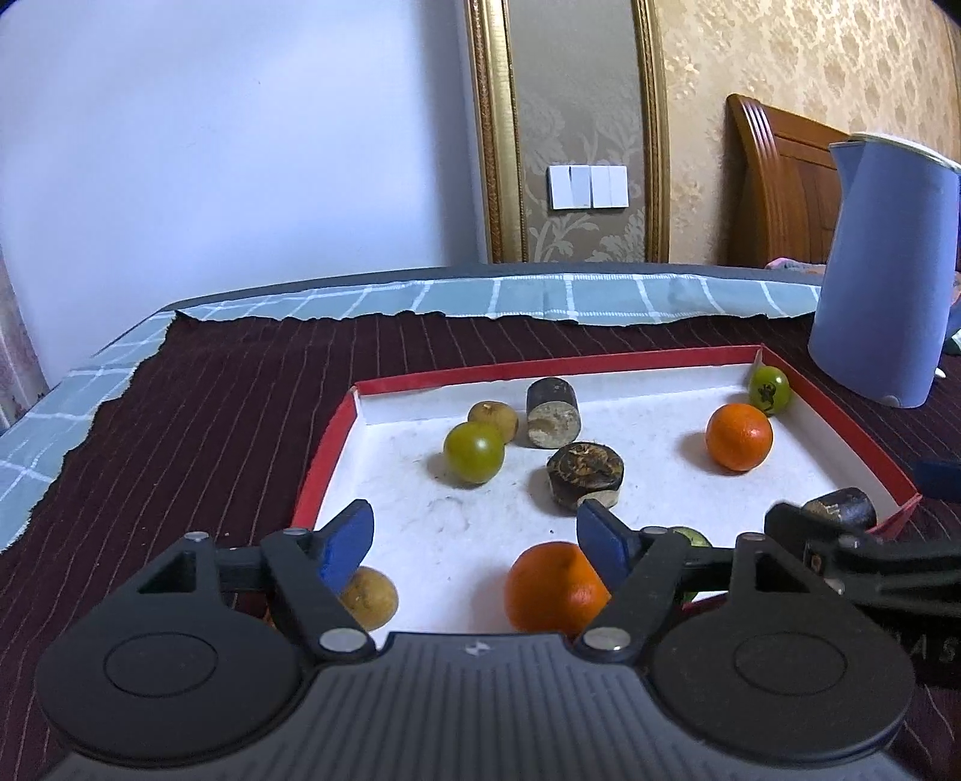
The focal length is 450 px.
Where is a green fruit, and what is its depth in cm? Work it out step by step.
Position in the image: (472, 446)
Endpoints: (474, 422), (474, 483)
Size in pixels = 483 - 422 = 61 px
Real size: about 3.3 cm
Distance = focal length * real size / size in pixels = 450 * 3.3 / 61 = 24.3 cm
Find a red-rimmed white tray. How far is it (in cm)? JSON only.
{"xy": [448, 540], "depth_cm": 21.5}
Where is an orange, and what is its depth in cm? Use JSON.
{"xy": [739, 435], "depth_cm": 22.1}
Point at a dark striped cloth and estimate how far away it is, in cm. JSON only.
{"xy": [208, 443], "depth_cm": 30.4}
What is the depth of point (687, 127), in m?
0.806
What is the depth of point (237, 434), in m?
0.312
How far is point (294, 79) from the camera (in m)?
0.673
